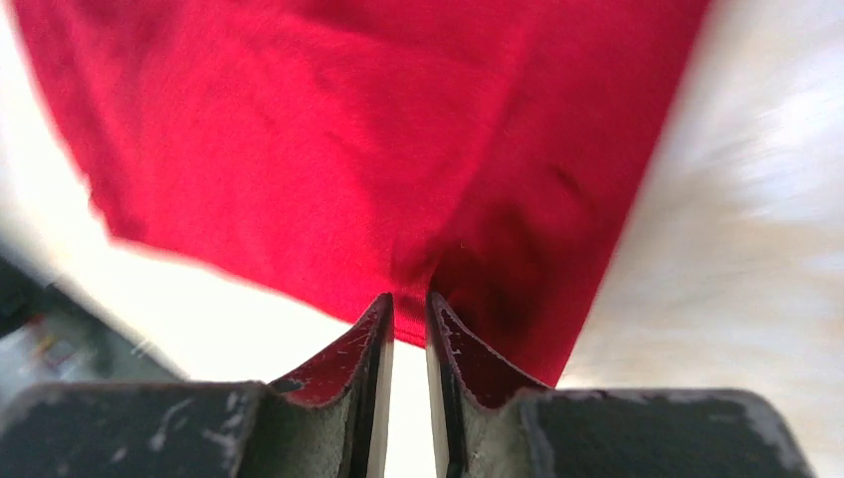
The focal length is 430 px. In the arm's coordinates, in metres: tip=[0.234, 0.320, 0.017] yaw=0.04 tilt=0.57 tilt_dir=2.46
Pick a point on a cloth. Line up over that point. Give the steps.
Cloth: at (358, 148)
Where the gripper would land: (413, 298)
Offset right in the image ≈ -0.018 m
Offset up in the image ≈ 0.052 m
Image right, in the arm's axes = (cos(yaw), sin(yaw)) = (cos(0.04), sin(0.04)) = (0.999, 0.040)
Image up, in the arm's axes = (-sin(yaw), cos(yaw)) = (-0.040, 0.999)
Move = offset right × image right + offset up × image up = -0.018 × (0.999, 0.040) + 0.052 × (-0.040, 0.999) = (-0.020, 0.051) m
New position = tip + move = (0.234, 0.320) + (-0.020, 0.051) = (0.214, 0.371) m
Distance to move = √((-0.020)² + 0.051²) = 0.055 m
Lined up to begin with (within 0.02 m)? 0.055 ≥ 0.02, so no
